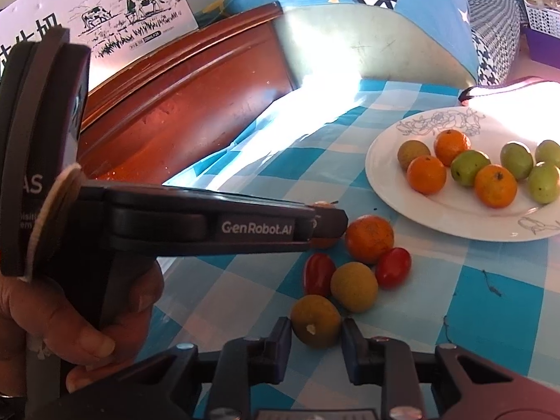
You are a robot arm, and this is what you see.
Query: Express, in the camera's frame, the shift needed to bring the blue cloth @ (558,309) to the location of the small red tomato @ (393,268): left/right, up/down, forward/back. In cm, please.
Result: 9.7 cm left, then 2.4 cm up, then 3.9 cm forward.
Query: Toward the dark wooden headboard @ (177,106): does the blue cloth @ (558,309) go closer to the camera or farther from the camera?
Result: Farther.
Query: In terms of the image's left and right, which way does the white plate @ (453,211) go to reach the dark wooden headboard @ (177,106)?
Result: Left.
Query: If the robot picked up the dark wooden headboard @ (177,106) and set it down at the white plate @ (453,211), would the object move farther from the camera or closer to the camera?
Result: Closer.
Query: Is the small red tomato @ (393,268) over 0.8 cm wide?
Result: Yes.
